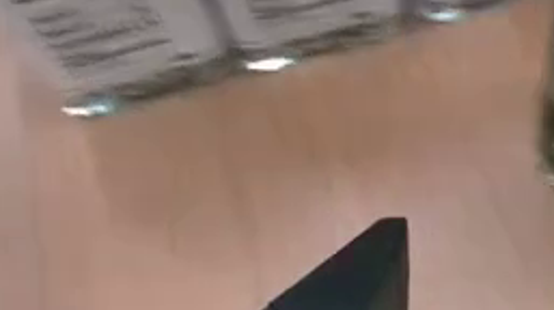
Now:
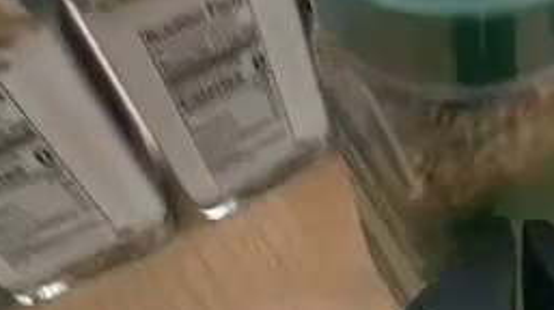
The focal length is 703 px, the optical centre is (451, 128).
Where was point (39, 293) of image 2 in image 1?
[268, 62]
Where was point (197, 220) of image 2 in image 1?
[420, 22]
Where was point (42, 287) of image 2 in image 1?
[272, 56]
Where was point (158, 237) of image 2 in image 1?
[387, 30]
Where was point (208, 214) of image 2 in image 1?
[430, 17]
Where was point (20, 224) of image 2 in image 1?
out of view
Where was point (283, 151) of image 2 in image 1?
out of view
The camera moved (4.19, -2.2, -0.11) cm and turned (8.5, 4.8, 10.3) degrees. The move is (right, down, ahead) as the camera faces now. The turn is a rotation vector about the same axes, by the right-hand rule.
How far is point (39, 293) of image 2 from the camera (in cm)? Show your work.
Same point in image 1: (268, 62)
Lens distortion: small
Corrected for the turn = (268, 62) rotated by (-8.5, -4.8, -10.3) degrees = (204, 206)
Shift in x = 204 - 39 = 165 px
Pixels from centre = 204 - 451 = -247 px
Depth = (focal length * move right - pixels from centre * move ahead) / shift = (703 * 4.19 - (-247) * (-0.11)) / 165 = (2945.57 - 27.17) / 165 = 2918.4 / 165 = 17.7 cm
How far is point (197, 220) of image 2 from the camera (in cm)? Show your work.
Same point in image 1: (420, 22)
Lens distortion: small
Corrected for the turn = (420, 22) rotated by (-8.5, -4.8, -10.3) degrees = (352, 139)
Shift in x = 352 - 197 = 155 px
Pixels from centre = 352 - 451 = -99 px
Depth = (focal length * move right - pixels from centre * move ahead) / shift = (703 * 4.19 - (-99) * (-0.11)) / 155 = (2945.57 - 10.89) / 155 = 2934.68 / 155 = 18.9 cm
